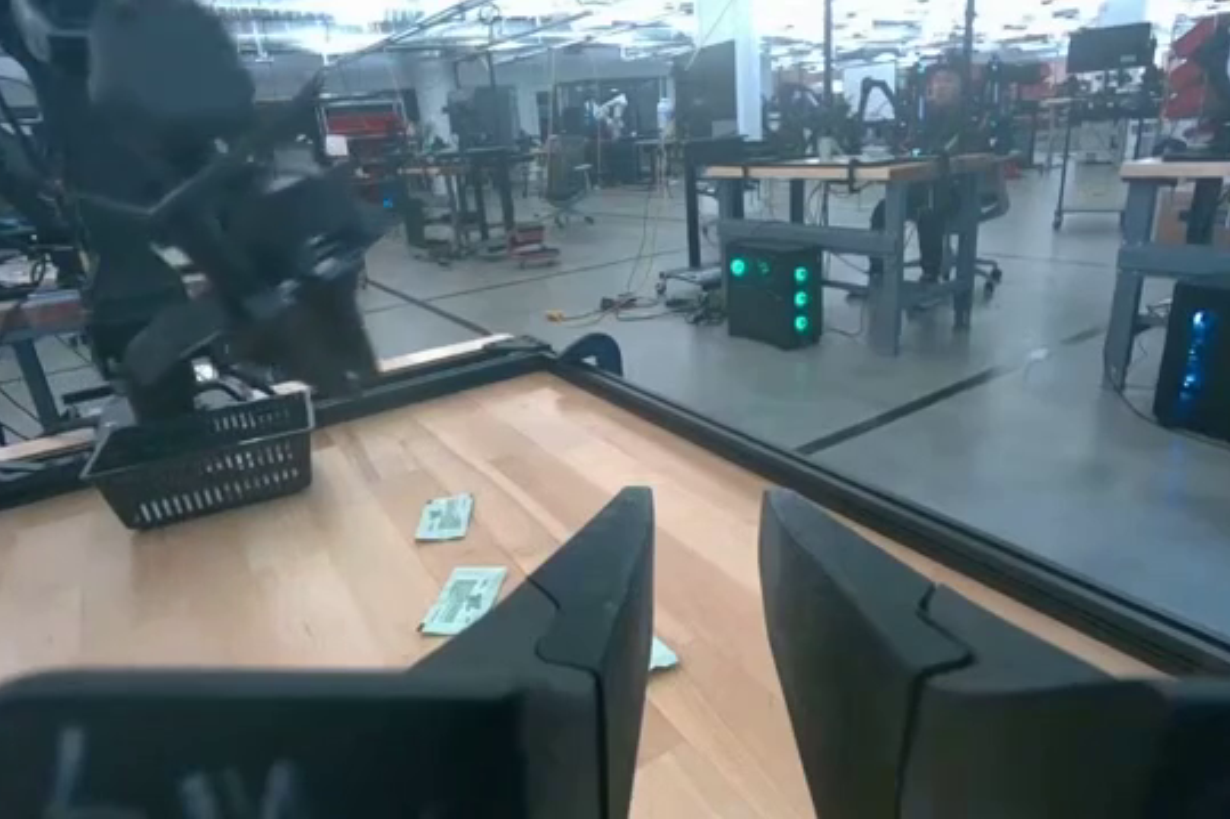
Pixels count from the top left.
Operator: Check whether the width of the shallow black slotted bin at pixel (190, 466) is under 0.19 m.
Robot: yes
